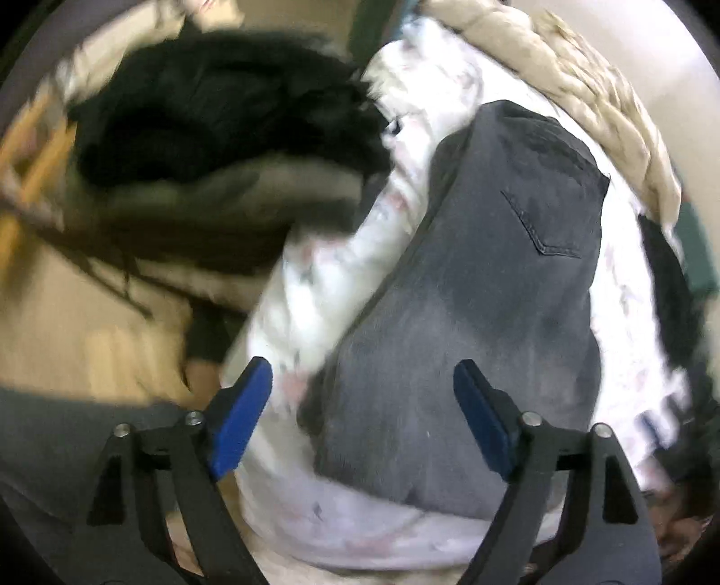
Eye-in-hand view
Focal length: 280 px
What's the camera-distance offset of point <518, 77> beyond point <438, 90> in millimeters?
187
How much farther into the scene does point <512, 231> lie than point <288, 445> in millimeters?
81
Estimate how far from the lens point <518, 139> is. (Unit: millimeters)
273
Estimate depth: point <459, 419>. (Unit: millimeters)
169
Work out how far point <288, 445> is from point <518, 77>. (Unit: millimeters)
912
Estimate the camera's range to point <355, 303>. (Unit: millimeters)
188
